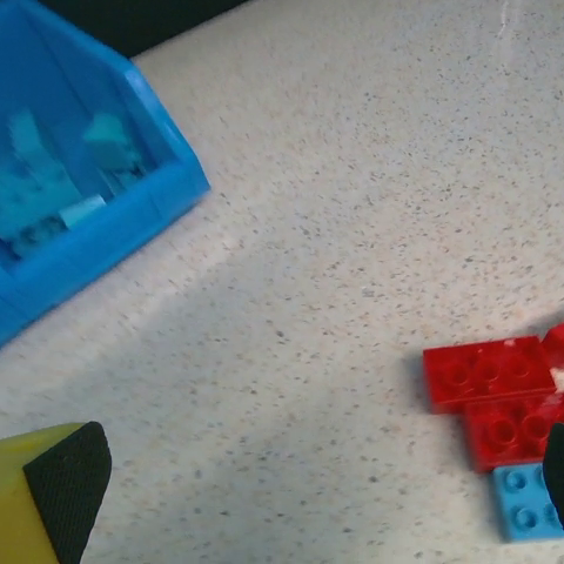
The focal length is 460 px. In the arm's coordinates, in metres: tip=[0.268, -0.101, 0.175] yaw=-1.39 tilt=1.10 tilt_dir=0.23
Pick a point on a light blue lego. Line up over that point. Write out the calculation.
Light blue lego: pixel (526, 510)
Spot straight below the gripper: (364, 542)
Offset right in the picture: about 0.075 m
Offset up in the picture: about 0.010 m
Picture right, in the arm's axes = (cos(yaw), sin(yaw)) = (cos(-1.39), sin(-1.39)) = (0.180, -0.984)
Picture up, in the arm's axes = (-sin(yaw), cos(yaw)) = (0.984, 0.180)
Move = offset right * picture right + offset up * picture up = 0.075 * (0.180, -0.984) + 0.010 * (0.984, 0.180) = (0.023, -0.072) m
Target = tip + move = (0.268, -0.101) + (0.023, -0.072) = (0.291, -0.173) m
Distance to move = sqrt(0.023^2 + (-0.072)^2) = 0.076 m
Already lined up (within 0.02 m)? 0.076 >= 0.02, so no
